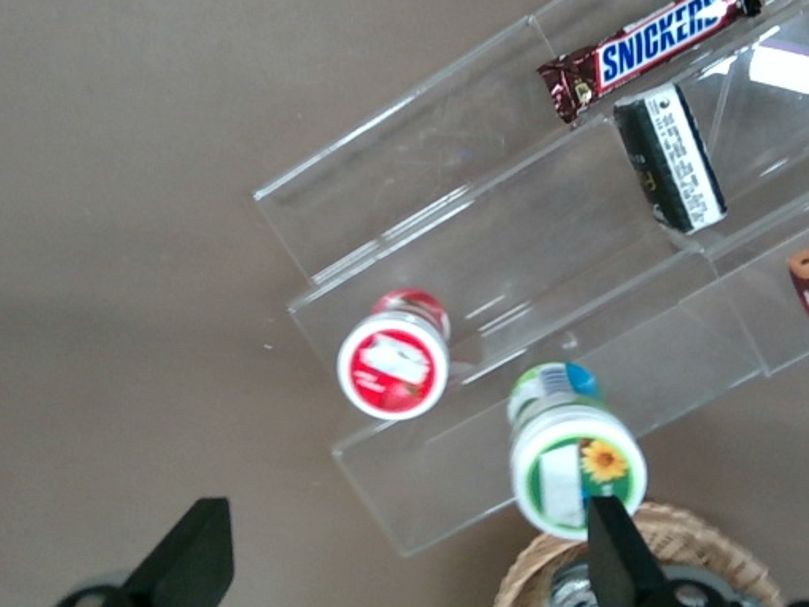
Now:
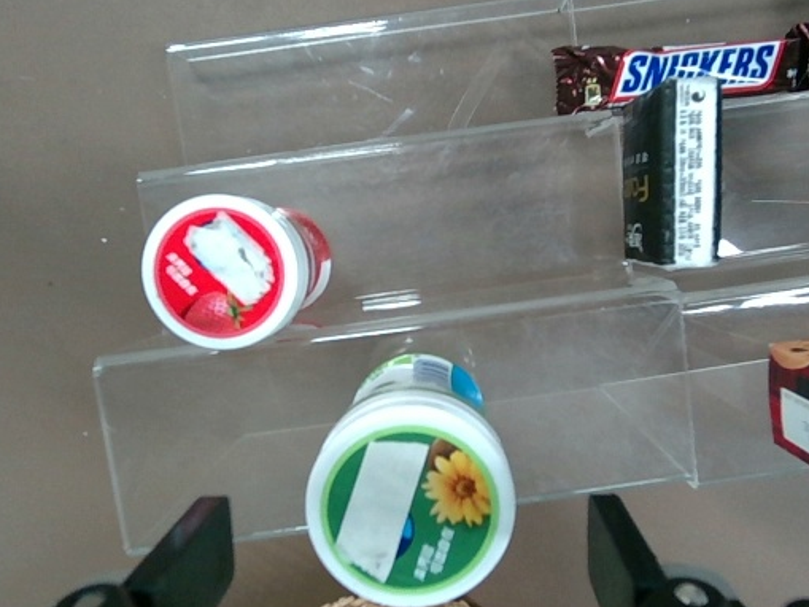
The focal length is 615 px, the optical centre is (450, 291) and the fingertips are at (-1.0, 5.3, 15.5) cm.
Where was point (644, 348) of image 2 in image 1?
[694, 297]
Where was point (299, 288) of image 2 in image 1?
[445, 358]
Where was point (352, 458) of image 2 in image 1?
[535, 468]
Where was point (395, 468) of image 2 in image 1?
[561, 464]
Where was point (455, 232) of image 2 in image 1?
[524, 254]
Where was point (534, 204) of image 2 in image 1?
[574, 209]
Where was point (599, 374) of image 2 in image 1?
[669, 327]
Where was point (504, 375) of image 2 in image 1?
[603, 356]
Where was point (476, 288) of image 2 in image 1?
[556, 287]
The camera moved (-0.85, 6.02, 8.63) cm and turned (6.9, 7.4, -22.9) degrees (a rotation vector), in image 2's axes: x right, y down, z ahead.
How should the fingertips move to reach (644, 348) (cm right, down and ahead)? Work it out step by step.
Match in image 1: (694, 297)
Lens distortion: small
With the camera's turn undone = (694, 297) rotated by (-6.9, -7.4, 22.9) degrees = (576, 445)
Shift in y = 445 - 348 = 97 px
Pixels from centre = 445 - 291 = 154 px
Depth = (focal length * move down - pixels from centre * move ahead) / shift = (615 * 6.02 - 154 * 8.63) / 97 = (3702.3 - 1329.02) / 97 = 2373.28 / 97 = 24.5 cm
Right of the camera = (x - centre x) * depth / focal length = (644 - 450) * 24.5 / 615 = 7.7 cm
Down from the camera = (y - centre y) * depth / focal length = (348 - 291) * 24.5 / 615 = 2.3 cm
From the fingertips = (right, down, depth) - fingertips = (7.7, 2.3, 24.5) - (-1.0, 5.3, 15.5) = (8.7, -3.0, 9.0) cm
Would the fingertips close on that exact spot? no
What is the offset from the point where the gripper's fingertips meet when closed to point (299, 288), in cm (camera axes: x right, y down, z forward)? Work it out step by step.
Match in image 1: (445, 358)
Lens distortion: small
With the camera's turn undone = (445, 358) rotated by (-6.9, -7.4, 22.9) degrees = (325, 410)
Shift in y = 410 - 288 = 122 px
Pixels from centre = 410 - 291 = 119 px
Depth = (focal length * move down - pixels from centre * move ahead) / shift = (615 * 6.02 - 119 * 8.63) / 122 = (3702.3 - 1026.97) / 122 = 2675.33 / 122 = 21.9 cm
Right of the camera = (x - centre x) * depth / focal length = (299 - 450) * 21.9 / 615 = -5.4 cm
Down from the camera = (y - centre y) * depth / focal length = (288 - 291) * 21.9 / 615 = -0.1 cm
From the fingertips = (right, down, depth) - fingertips = (-5.4, -0.1, 21.9) - (-1.0, 5.3, 15.5) = (-4.4, -5.4, 6.4) cm
Would the fingertips close on that exact spot? no
